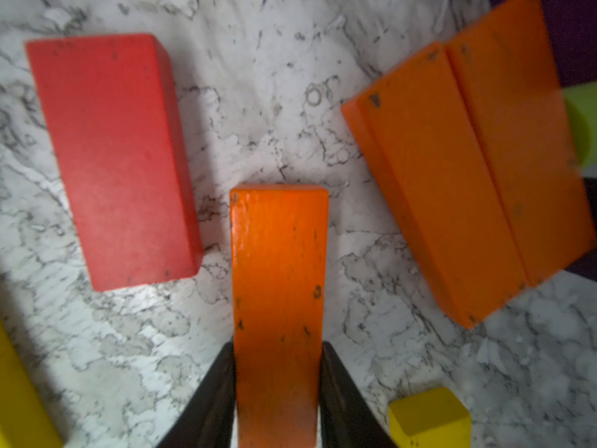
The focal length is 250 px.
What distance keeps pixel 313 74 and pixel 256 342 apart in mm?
82

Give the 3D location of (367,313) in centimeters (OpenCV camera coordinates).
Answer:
(2.8, 3.4, 10.6)

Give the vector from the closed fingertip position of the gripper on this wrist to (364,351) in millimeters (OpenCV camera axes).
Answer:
(35, 2, 14)

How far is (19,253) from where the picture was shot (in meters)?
0.073

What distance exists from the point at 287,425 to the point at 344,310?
0.042m

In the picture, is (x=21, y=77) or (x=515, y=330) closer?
(x=21, y=77)

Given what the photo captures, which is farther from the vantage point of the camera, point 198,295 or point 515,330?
point 515,330

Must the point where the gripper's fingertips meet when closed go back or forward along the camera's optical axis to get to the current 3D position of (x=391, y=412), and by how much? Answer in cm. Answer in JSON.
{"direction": "forward", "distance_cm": 2.2}

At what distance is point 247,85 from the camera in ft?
0.253

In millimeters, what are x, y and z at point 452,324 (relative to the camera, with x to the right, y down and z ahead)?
(67, 41, 117)

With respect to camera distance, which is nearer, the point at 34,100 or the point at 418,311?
the point at 34,100

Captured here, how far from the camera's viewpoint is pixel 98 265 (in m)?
0.066

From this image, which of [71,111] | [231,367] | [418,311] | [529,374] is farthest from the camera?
[529,374]

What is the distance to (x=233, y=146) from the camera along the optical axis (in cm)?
8.0

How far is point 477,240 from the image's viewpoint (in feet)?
0.297

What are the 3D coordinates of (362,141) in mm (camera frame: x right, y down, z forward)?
(20, -25, 82)

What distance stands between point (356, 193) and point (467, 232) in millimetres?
38

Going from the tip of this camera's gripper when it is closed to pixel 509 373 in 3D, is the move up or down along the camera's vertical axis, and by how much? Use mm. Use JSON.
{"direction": "down", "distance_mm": 19}

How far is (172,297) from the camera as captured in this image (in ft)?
0.287

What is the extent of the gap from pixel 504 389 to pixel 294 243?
0.136 m

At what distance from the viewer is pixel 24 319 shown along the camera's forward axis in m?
0.078

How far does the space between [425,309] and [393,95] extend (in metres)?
0.082

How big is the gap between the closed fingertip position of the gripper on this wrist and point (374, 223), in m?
0.060

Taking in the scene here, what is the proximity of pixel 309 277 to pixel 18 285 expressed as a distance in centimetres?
9.5

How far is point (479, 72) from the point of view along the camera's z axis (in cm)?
7.7

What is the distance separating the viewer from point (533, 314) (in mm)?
125

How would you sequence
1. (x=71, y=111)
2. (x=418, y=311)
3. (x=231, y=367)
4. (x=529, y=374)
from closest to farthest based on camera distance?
(x=71, y=111), (x=231, y=367), (x=418, y=311), (x=529, y=374)
